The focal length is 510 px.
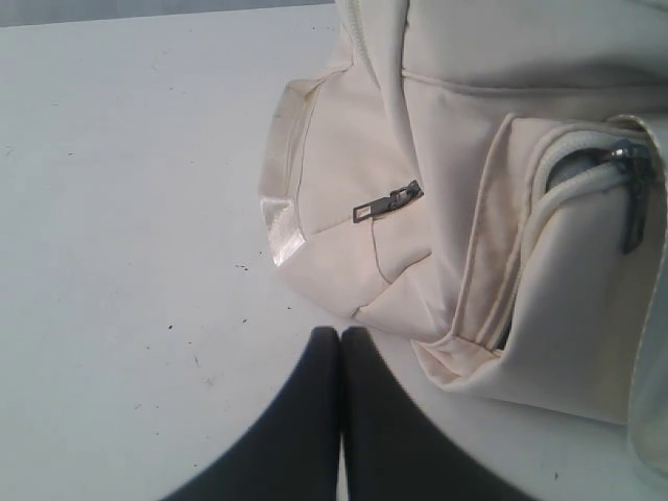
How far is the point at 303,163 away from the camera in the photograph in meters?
0.33

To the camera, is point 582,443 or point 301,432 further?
point 582,443

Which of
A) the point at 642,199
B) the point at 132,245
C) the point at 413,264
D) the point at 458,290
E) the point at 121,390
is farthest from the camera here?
the point at 132,245

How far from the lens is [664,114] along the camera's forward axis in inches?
6.37

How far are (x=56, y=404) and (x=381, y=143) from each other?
0.22 m

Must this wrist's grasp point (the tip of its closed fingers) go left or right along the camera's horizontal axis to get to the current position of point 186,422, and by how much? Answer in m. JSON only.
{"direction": "left", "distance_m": 0.073}

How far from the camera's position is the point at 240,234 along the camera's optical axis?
353 millimetres

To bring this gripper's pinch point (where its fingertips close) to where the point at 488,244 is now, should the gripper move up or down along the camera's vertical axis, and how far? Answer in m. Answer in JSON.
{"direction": "up", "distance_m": 0.026}

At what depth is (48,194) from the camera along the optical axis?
39.6cm

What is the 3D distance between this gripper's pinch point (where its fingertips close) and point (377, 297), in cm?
12.3

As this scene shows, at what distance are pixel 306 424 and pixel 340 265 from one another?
7.28 inches

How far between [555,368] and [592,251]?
48 mm

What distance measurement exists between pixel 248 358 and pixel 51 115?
0.35m

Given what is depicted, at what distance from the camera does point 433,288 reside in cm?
20.5

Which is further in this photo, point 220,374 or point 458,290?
point 220,374

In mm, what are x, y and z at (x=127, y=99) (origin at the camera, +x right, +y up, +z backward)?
(-197, 123, -499)

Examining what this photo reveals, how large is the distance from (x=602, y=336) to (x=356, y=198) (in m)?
0.14

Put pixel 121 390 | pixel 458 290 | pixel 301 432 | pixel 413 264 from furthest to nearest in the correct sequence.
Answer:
1. pixel 121 390
2. pixel 413 264
3. pixel 458 290
4. pixel 301 432

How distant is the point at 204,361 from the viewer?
279 mm

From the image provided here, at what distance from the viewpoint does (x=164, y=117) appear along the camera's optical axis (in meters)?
0.47

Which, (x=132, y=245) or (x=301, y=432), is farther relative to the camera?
(x=132, y=245)

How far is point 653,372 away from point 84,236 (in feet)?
1.11

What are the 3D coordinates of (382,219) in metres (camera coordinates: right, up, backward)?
(0.025, 0.004, -0.252)

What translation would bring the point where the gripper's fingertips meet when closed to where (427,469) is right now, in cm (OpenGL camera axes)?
(1.0, 0.1, 5.4)

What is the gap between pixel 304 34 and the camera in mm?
599

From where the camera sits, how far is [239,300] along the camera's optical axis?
1.017 ft

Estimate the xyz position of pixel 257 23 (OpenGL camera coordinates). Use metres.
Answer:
(-0.092, 0.249, -0.632)
